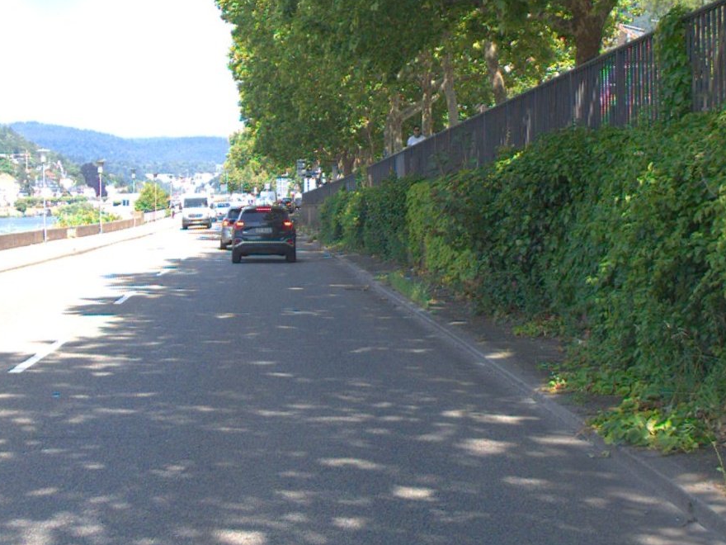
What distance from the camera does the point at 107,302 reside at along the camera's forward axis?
70.5ft

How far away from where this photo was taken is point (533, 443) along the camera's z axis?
29.0 feet

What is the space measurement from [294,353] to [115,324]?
14.1 feet

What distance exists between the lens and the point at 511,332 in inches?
591

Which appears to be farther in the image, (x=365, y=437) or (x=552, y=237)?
(x=552, y=237)

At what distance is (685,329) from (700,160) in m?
1.10

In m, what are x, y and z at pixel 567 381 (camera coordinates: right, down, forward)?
(1.60, 0.81, 10.64)

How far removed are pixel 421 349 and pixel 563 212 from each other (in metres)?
2.05

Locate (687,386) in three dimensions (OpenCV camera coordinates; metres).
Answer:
(2.17, 0.72, 9.09)

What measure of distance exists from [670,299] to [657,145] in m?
1.50

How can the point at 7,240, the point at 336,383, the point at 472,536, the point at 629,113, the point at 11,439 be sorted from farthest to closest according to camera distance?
the point at 7,240
the point at 629,113
the point at 336,383
the point at 11,439
the point at 472,536

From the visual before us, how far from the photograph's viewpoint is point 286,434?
29.5ft

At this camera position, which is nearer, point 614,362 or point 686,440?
point 686,440

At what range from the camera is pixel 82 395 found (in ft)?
35.2

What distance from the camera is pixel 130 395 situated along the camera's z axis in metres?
10.8

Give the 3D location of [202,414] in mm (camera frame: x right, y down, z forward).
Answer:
(-1185, 995, 9812)

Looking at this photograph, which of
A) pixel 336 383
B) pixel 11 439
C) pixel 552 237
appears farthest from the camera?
pixel 552 237

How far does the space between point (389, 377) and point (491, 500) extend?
488 cm

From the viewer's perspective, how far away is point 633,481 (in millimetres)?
7627

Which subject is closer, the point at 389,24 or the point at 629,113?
the point at 629,113

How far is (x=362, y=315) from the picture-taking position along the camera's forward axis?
19.1 meters

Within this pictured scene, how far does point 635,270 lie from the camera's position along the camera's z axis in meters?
10.3

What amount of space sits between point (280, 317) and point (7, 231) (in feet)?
133
